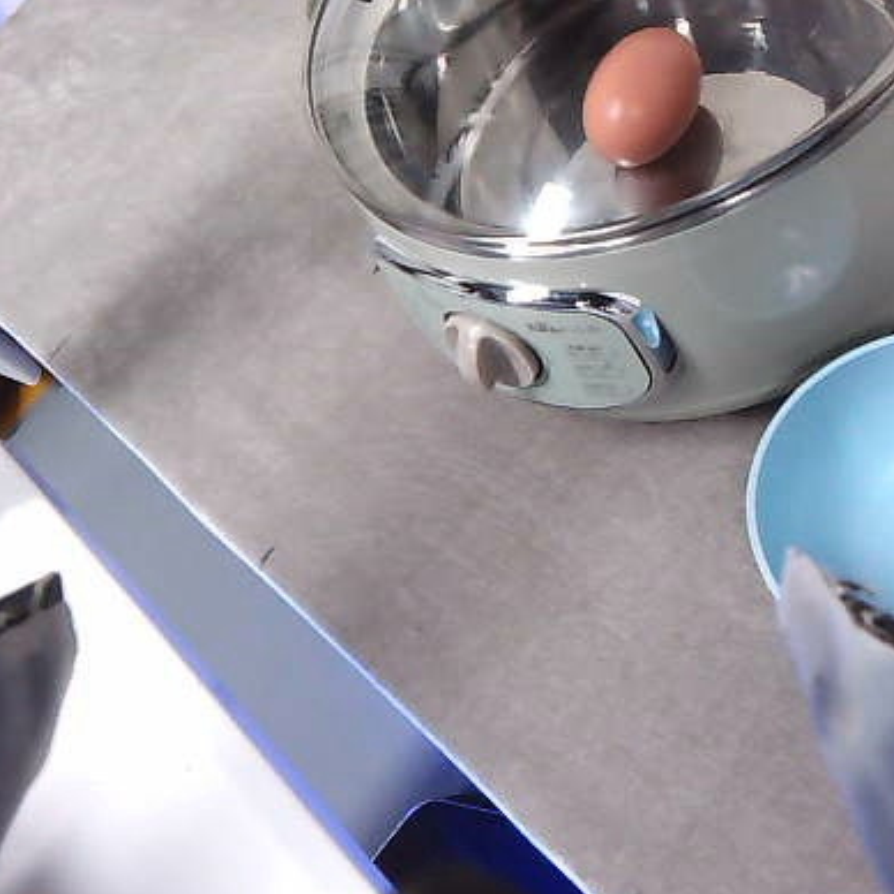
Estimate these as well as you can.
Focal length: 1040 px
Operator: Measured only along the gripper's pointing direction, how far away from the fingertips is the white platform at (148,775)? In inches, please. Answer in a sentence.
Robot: To be level with the white platform at (148,775), the gripper must still advance 9.8 inches.
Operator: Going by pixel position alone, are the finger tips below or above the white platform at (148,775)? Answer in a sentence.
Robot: In the image, the finger tips are above the white platform at (148,775).
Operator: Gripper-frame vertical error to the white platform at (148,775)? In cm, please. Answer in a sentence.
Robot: The TCP, moving up or down in the end effector's frame to center on the white platform at (148,775), needs to go 24.5 centimeters down.
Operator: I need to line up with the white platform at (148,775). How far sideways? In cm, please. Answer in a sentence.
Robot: The off-center distance of the white platform at (148,775) from the gripper centerline is 12.6 centimeters left.
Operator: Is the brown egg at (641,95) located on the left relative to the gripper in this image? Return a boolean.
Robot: false
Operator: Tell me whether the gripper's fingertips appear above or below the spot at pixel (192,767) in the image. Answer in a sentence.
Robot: The gripper's fingertips appear above the spot at pixel (192,767) in the image.
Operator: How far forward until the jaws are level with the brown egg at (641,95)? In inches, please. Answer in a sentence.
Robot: Depth-wise, along the approach, the brown egg at (641,95) lies in front of the fingers by 11.7 inches.
